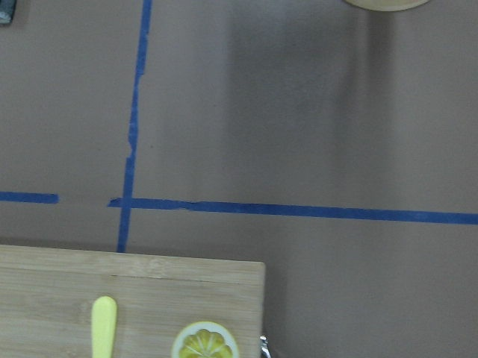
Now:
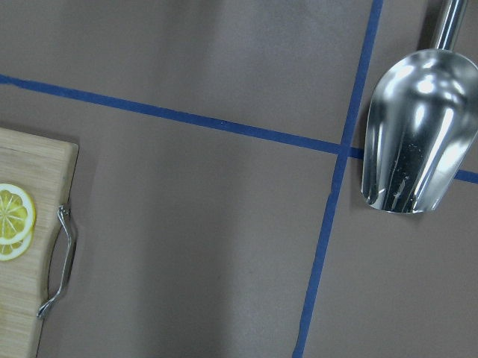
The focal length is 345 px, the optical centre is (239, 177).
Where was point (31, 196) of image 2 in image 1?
[231, 331]
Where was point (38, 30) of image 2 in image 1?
[201, 149]
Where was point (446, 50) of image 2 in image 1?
out of view
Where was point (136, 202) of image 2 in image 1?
[339, 317]
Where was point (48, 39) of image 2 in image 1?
[213, 156]
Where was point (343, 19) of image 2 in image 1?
out of view
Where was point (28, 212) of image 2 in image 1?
[232, 350]
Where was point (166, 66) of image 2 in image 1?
[345, 164]
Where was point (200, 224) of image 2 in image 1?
[417, 332]
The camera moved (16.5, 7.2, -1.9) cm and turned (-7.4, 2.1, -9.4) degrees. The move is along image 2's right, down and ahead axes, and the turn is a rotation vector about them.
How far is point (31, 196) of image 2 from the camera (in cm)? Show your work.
Same point in image 1: (231, 331)
Lens distortion: small
With the camera's turn undone = (231, 331) rotated by (7.4, -2.1, 9.4) degrees = (199, 277)
Disparity in x = 199 − 31 = 168 px
Pixels from centre = 199 − 239 = -40 px
Depth = (focal length × move right − pixels from centre × move ahead) / disparity = (345 × 16.5 − (-40) × (-1.9)) / 168 = (5692.5 − 76) / 168 = 5616.5 / 168 = 33.4 cm
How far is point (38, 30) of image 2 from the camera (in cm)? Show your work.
Same point in image 1: (201, 149)
Lens distortion: small
With the camera's turn undone = (201, 149) rotated by (7.4, -2.1, 9.4) degrees = (196, 96)
Disparity in x = 196 − 38 = 158 px
Pixels from centre = 196 − 239 = -43 px
Depth = (focal length × move right − pixels from centre × move ahead) / disparity = (345 × 16.5 − (-43) × (-1.9)) / 158 = (5692.5 − 81.7) / 158 = 5610.8 / 158 = 35.5 cm
